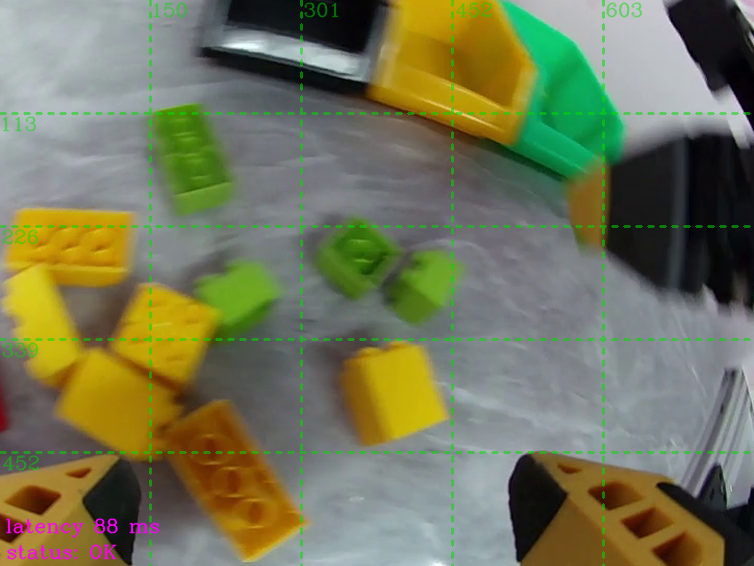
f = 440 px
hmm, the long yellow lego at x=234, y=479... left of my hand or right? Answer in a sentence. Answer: Pretty sure it's left.
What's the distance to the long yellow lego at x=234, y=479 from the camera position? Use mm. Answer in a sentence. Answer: It's 161 mm away.
